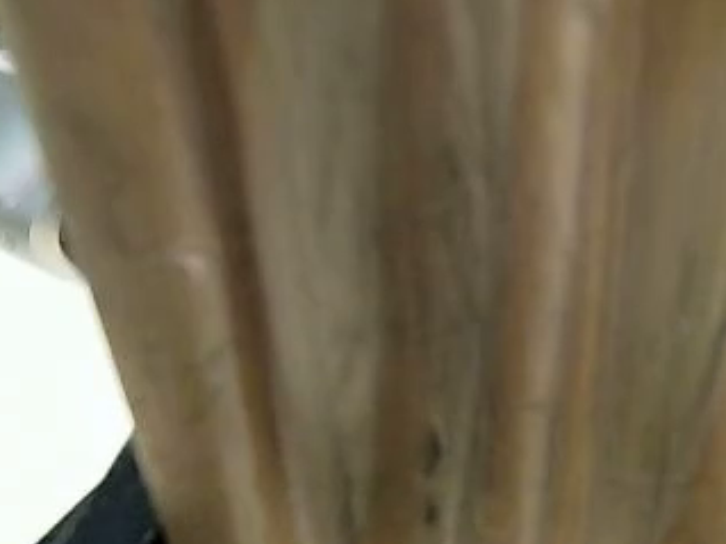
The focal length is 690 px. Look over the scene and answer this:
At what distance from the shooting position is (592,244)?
0.054 meters

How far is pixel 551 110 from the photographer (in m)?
0.052

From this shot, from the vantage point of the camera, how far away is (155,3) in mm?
53

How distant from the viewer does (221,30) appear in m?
0.054

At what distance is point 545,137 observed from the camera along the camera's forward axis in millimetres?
52

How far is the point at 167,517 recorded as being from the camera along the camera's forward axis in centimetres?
6.1

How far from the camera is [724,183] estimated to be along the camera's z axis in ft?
0.163

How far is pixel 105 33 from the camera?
0.173 ft

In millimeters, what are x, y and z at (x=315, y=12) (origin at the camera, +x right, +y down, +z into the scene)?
(-3, -19, 52)

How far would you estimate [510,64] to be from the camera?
5.2cm
